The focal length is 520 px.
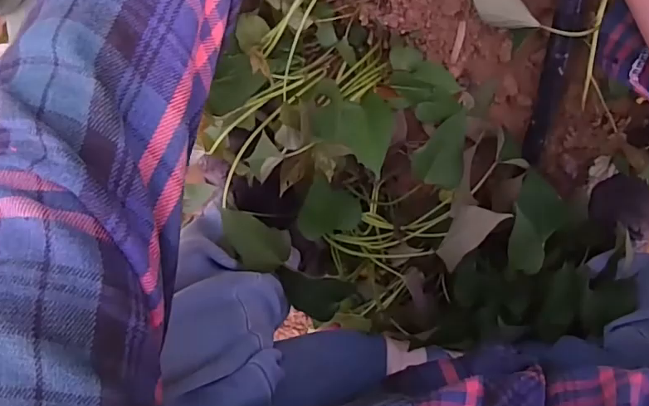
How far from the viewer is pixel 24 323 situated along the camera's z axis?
0.416 ft

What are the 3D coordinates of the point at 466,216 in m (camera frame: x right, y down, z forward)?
(0.112, 0.013, 0.398)

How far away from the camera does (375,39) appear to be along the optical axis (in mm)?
425

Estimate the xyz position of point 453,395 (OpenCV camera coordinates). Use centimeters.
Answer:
(5.7, 8.4, 20.7)

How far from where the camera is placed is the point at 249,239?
407 millimetres

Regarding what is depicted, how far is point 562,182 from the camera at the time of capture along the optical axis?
52.2 centimetres

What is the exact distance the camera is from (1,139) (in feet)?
0.49

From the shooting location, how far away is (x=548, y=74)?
43.7cm

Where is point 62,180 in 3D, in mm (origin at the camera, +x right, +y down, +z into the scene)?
(-80, -5, 143)

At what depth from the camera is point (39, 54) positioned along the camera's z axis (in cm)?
16.0

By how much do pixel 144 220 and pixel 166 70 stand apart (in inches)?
2.27

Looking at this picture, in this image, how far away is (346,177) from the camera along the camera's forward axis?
0.56m

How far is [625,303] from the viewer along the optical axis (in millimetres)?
374
